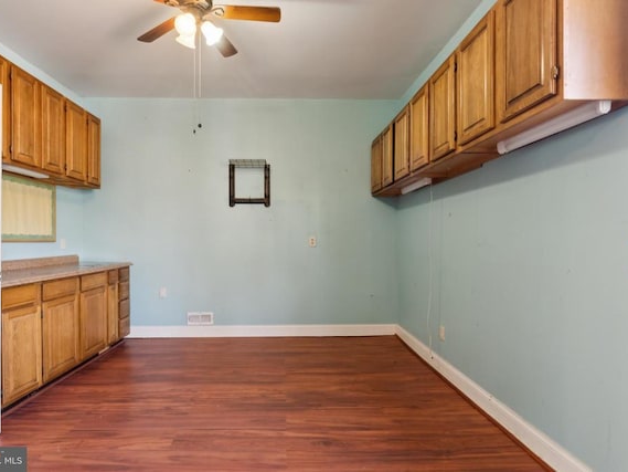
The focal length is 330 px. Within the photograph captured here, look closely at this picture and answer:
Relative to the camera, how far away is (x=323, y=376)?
2.94m

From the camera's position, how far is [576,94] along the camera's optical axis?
52.5 inches

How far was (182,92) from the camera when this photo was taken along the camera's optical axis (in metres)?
3.80

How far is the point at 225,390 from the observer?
264 cm

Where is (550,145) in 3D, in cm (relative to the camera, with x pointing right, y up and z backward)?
(123, 47, -179)

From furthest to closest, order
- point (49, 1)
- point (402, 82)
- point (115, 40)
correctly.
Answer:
1. point (402, 82)
2. point (115, 40)
3. point (49, 1)

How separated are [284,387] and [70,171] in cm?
290

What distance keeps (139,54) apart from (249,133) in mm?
1392

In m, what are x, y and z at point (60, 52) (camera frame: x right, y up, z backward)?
(-2.28, 1.64, -2.93)

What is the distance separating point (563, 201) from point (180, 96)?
388 centimetres

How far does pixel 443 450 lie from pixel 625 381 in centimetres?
99

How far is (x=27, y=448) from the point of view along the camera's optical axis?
1.90m

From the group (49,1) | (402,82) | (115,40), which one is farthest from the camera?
(402,82)

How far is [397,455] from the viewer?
1897 millimetres

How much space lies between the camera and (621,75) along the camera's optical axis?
4.40 ft

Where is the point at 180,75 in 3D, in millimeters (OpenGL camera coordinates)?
(-1378, 1646, -3405)

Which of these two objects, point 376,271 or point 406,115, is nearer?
point 406,115

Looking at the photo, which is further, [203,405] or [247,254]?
[247,254]

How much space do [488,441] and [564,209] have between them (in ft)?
4.63

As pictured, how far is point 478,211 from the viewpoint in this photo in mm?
2460

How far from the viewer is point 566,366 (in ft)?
5.56

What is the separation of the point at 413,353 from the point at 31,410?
325 cm

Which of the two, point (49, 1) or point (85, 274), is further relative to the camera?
point (85, 274)
